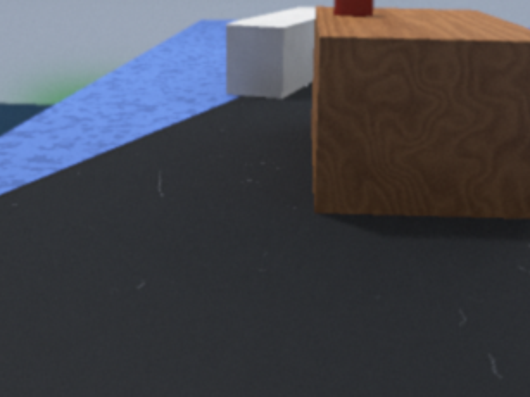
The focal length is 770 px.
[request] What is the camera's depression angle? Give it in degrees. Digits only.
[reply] 18
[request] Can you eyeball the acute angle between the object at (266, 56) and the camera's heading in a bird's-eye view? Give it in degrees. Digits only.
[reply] 19
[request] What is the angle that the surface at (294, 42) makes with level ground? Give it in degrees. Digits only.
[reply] 90
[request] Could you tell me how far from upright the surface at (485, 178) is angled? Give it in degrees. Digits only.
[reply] 0
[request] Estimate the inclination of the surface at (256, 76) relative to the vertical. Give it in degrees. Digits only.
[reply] 0
